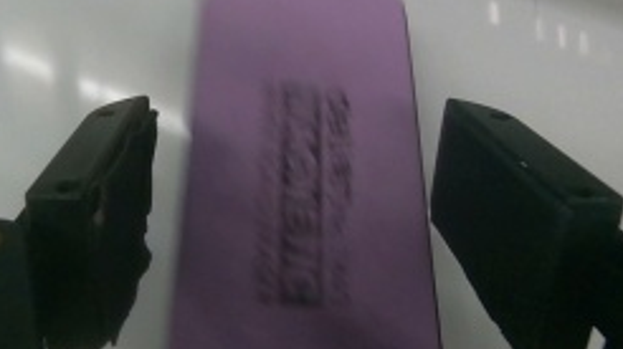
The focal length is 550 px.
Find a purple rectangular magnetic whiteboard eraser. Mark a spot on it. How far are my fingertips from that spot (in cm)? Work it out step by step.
Where the fingertips would meet: at (283, 143), depth ~ 11.2 cm
Purple rectangular magnetic whiteboard eraser: at (305, 319), depth ~ 8.4 cm
Ahead = object depth - fingertip depth = 8.4 - 11.2 = -2.8 cm
Right of the fingertips ~ 0.1 cm
Down from the fingertips ~ 2.6 cm
Straight-line distance = sqrt(ahead**2 + right**2 + down**2) = sqrt((-2.8)**2 + 0.1**2 + 2.6**2) = 3.8 cm
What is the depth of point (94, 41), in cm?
16.0
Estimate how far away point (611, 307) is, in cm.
6.6
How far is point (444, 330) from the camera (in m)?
0.127
